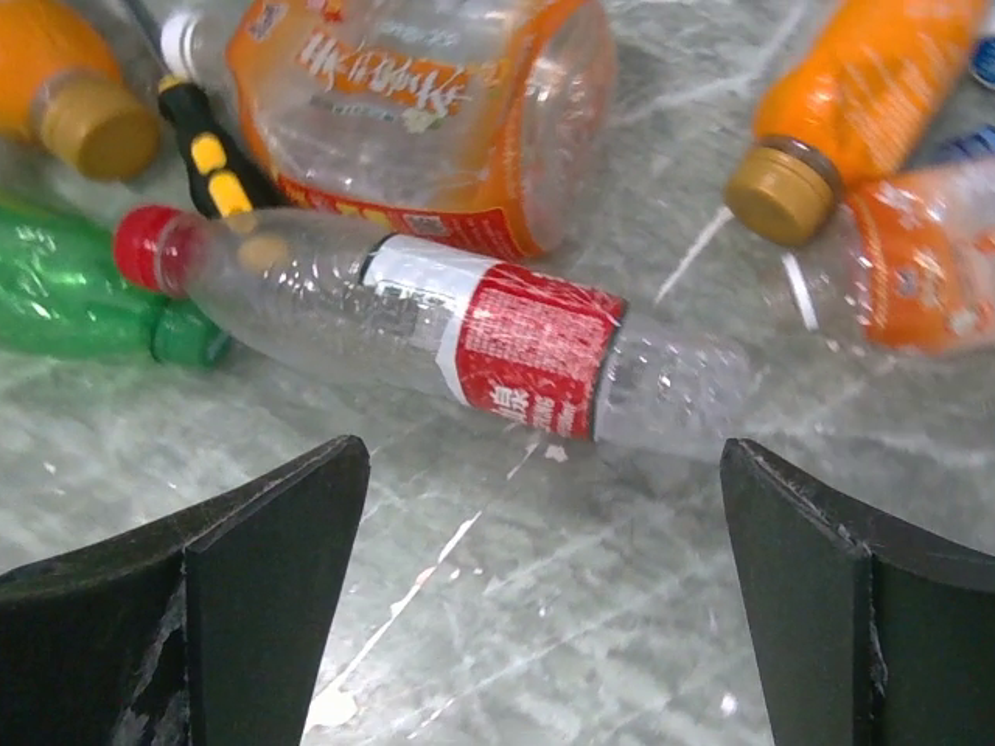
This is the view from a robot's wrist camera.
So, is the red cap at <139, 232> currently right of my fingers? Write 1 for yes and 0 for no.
0
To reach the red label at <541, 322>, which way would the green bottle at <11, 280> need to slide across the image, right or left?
Right
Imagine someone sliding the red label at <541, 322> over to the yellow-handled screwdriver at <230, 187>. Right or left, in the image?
Left
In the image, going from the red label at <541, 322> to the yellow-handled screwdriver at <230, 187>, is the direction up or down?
Up
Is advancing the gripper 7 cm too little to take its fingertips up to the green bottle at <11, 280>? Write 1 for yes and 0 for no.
1
